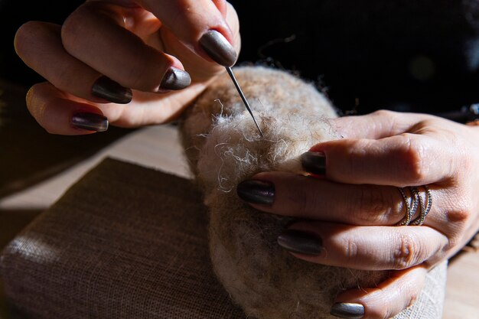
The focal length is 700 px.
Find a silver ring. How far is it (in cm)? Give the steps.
Location: (415, 205)
Edges: (412, 225), (420, 186)
Apparent span = √((420 - 412)² + (225 - 186)²) = 40 px
Real span ≈ 1.7 cm
Depth = focal length × real span / apparent span = 700 × 1.7 / 40 = 29.8 cm
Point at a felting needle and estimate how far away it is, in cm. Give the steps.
Location: (242, 97)
Edges: (227, 66), (262, 136)
Apparent span = √((262 - 227)² + (136 - 66)²) = 78 px
Real span ≈ 3.3 cm
Depth = focal length × real span / apparent span = 700 × 3.3 / 78 = 29.6 cm
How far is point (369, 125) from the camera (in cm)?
33.2
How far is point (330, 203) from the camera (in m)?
0.280
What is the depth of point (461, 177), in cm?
30.9
